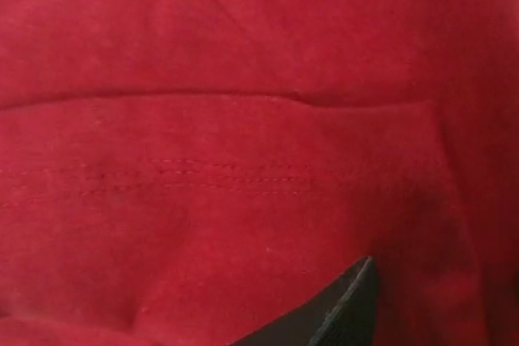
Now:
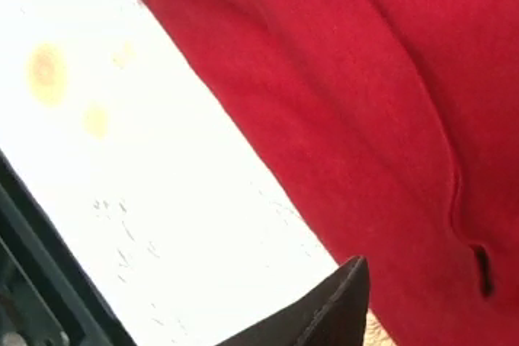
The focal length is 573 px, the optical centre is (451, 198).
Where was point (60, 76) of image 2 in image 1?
out of view
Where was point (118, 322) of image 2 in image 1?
out of view
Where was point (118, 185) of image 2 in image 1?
out of view
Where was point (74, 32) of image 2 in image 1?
out of view
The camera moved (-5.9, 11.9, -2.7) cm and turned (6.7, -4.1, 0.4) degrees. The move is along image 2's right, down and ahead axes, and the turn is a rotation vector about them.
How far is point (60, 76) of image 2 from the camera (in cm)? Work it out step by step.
Same point in image 1: out of view, so can't triangulate
Depth by eye ≈ 28.8 cm
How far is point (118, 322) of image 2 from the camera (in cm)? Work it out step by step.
Same point in image 1: out of view, so can't triangulate
Depth by eye ≈ 29.0 cm
